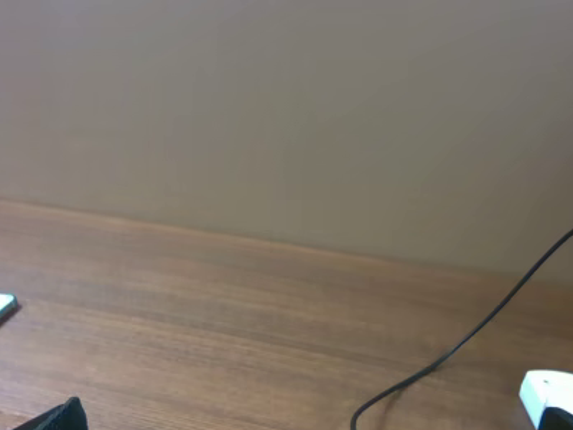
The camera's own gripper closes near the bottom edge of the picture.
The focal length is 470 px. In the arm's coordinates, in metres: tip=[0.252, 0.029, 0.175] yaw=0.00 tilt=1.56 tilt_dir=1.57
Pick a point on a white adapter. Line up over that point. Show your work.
White adapter: at (556, 389)
Where the gripper would land: below the picture
Offset right in the picture ~ 0.202 m
Offset up in the picture ~ 0.213 m
Picture right, in the arm's axes = (cos(yaw), sin(yaw)) = (cos(0.00), sin(0.00)) = (1.000, 0.000)
Picture up, in the arm's axes = (-sin(yaw), cos(yaw)) = (0.000, 1.000)
Move = offset right * picture right + offset up * picture up = 0.202 * (1.000, 0.000) + 0.213 * (0.000, 1.000) = (0.202, 0.213) m
Target = tip + move = (0.252, 0.029) + (0.202, 0.213) = (0.454, 0.242) m
Length of the move = sqrt(0.202**2 + 0.213**2) = 0.294 m
Already lined up (within 0.02 m)? 0.294 >= 0.02, so no
